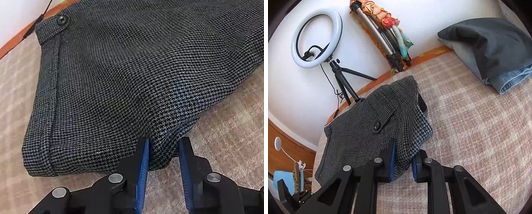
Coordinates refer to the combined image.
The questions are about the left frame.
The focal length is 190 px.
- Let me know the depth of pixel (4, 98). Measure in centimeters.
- The range from the camera to pixel (4, 98) is 28.4 centimetres.
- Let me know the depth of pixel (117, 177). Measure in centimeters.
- The range from the camera to pixel (117, 177) is 8.4 centimetres.
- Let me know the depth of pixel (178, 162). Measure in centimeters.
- The range from the camera to pixel (178, 162) is 14.6 centimetres.
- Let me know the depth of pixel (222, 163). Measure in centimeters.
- The range from the camera to pixel (222, 163) is 13.3 centimetres.
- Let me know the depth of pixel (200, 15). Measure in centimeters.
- The range from the camera to pixel (200, 15) is 18.4 centimetres.
